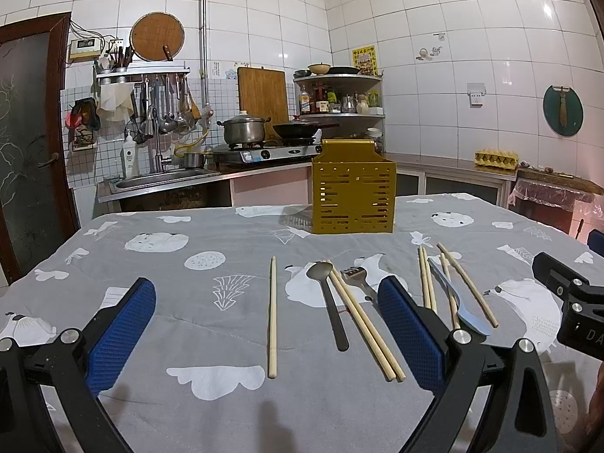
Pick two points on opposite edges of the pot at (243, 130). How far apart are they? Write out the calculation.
Actual span ≈ 16.7 cm
Edges: (243, 114), (245, 143)
Apparent span = √((245 - 243)² + (143 - 114)²) = 29 px
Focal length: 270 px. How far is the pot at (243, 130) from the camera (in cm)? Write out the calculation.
Distance from the camera = focal length · actual span / apparent span = 270 · 16.7 / 29 = 155.5 cm
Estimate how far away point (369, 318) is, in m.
0.24
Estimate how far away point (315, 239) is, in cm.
45.0
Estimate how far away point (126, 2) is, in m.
1.22
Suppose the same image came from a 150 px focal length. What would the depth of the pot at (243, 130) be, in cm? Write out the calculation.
Distance from the camera = focal length · actual span / apparent span = 150 · 16.7 / 29 = 86.4 cm
